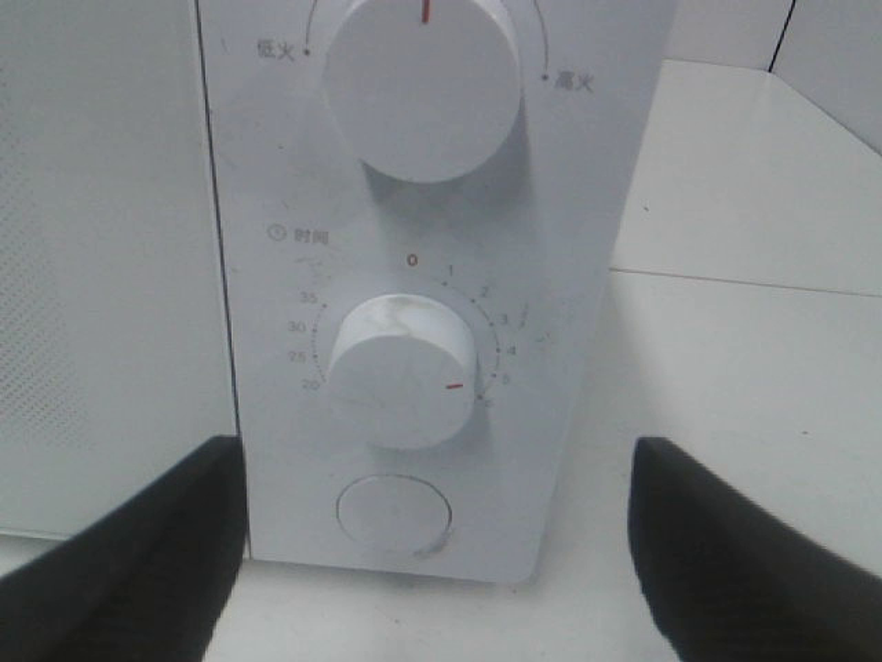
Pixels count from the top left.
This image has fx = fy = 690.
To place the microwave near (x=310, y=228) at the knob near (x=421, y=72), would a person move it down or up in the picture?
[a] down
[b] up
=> [b] up
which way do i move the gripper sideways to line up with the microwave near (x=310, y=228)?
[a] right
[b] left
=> [b] left
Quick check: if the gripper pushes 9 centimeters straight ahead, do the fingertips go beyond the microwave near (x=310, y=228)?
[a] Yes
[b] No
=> [a] Yes
